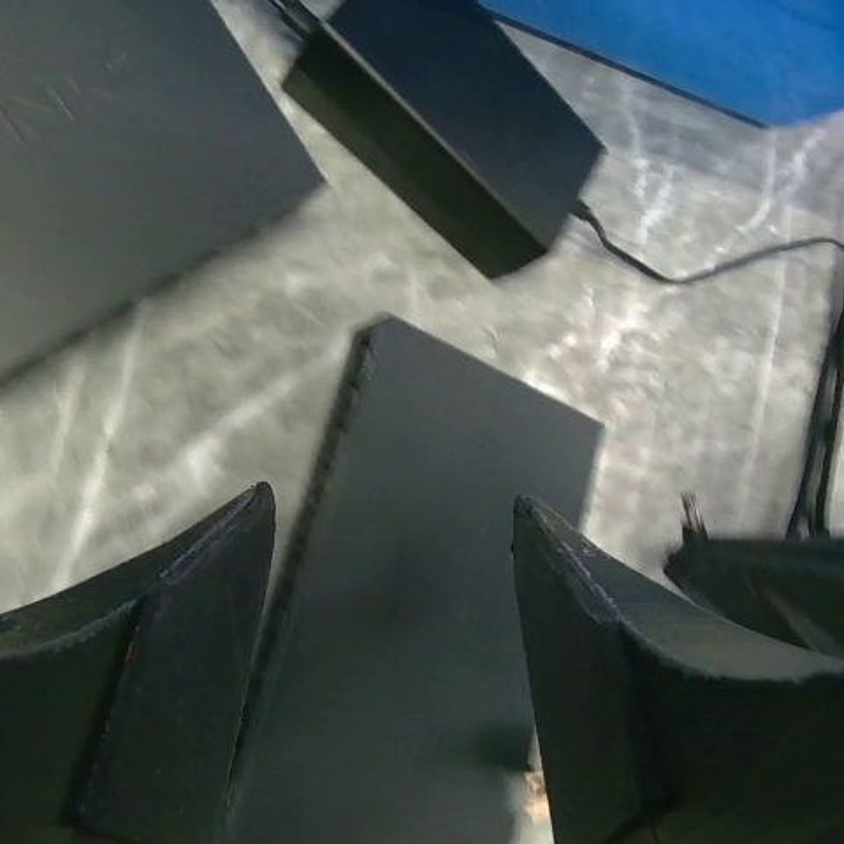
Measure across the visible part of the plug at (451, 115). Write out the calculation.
Actual span ≈ 6.5 cm
Edge pixels: (387, 184), (516, 46)
Apparent span = √((516 − 387)² + (184 − 46)²) = 189 px
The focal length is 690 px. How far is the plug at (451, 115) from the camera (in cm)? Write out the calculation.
Distance = focal length × actual span ÷ apparent span = 690 × 6.5 ÷ 189 = 23.7 cm
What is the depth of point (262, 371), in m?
0.220
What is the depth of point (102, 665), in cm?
7.0
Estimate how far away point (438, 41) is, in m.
0.222
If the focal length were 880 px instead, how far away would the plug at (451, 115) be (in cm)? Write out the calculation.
Distance = focal length × actual span ÷ apparent span = 880 × 6.5 ÷ 189 = 30.3 cm
